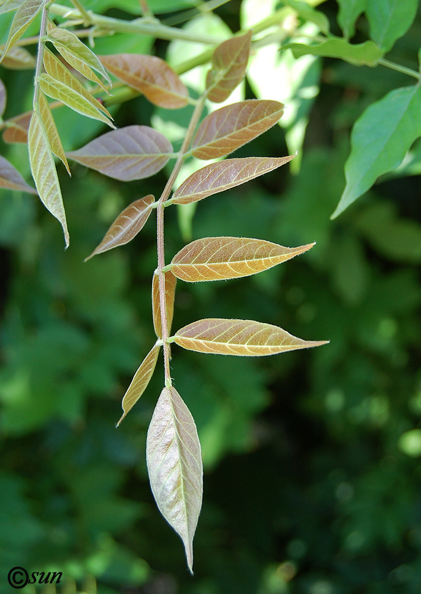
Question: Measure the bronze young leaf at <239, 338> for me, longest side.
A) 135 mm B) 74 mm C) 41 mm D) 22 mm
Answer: C) 41 mm

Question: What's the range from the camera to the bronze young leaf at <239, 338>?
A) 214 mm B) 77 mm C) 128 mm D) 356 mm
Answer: A) 214 mm

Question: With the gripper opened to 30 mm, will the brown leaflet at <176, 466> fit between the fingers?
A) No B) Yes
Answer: B) Yes

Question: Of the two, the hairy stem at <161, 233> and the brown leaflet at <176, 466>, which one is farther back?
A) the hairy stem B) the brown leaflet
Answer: A) the hairy stem

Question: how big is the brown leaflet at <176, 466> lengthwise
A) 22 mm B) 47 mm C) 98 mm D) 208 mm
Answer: B) 47 mm

